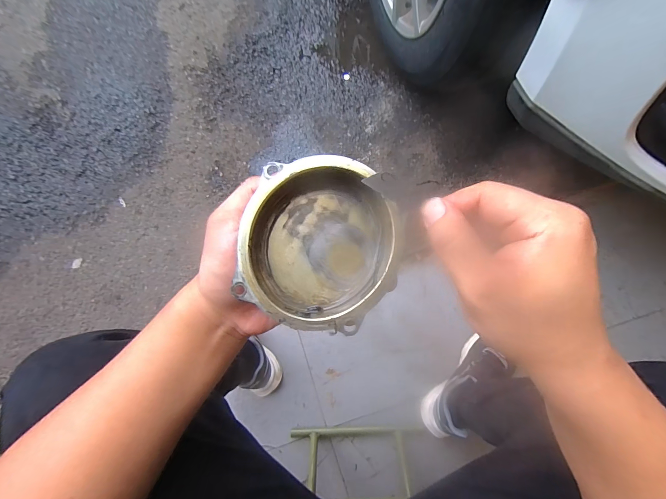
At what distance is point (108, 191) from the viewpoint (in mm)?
879

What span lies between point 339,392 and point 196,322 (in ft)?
1.970

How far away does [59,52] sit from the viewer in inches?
36.76

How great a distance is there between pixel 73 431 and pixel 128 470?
4.4 centimetres

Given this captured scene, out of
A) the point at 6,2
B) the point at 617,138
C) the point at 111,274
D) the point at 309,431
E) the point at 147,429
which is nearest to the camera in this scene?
the point at 147,429

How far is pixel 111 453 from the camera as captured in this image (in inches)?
7.54

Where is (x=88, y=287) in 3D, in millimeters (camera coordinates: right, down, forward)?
(-667, 103, 826)

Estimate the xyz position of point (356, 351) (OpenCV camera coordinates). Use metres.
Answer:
(0.058, 0.251, 0.742)

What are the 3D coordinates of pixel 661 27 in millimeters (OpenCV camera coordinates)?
(322, -218, 296)

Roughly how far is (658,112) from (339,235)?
0.433m

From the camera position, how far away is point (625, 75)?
351 millimetres

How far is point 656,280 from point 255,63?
1218 mm

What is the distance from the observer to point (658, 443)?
149mm

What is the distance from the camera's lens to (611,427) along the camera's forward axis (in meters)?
0.153

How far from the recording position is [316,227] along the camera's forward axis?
21.5cm

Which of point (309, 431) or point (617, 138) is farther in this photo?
point (309, 431)

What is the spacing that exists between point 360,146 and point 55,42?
1003 mm

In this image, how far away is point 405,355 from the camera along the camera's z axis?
723 millimetres

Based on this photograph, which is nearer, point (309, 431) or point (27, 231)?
point (309, 431)

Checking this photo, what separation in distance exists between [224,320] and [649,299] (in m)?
0.975

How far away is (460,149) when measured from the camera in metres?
0.848

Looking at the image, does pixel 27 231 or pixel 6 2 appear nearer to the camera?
pixel 27 231

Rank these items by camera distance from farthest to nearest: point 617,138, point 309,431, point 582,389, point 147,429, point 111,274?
point 111,274 > point 309,431 > point 617,138 > point 147,429 > point 582,389
